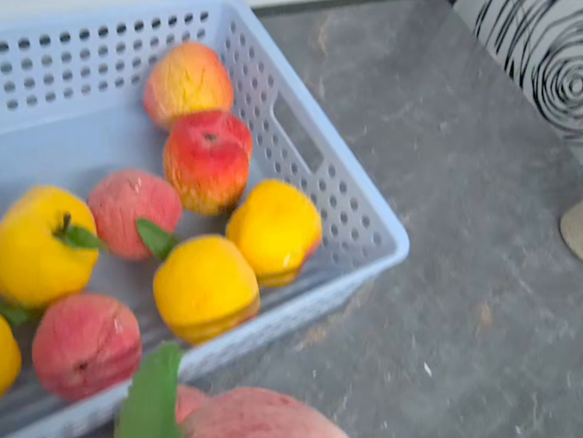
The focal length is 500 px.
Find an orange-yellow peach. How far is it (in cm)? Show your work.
Pixel: (189, 84)
Edge pixels: (144, 97), (226, 70)
Apparent size = √((226 - 144)² + (97 - 70)²) = 86 px
True size ≈ 6.8 cm
Distance = focal length × true size / apparent size = 500 × 6.8 / 86 = 39.5 cm
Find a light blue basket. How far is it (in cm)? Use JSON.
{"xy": [14, 103], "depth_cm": 38.7}
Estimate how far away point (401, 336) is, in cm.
40.9
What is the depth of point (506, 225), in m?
0.498
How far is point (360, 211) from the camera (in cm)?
35.9
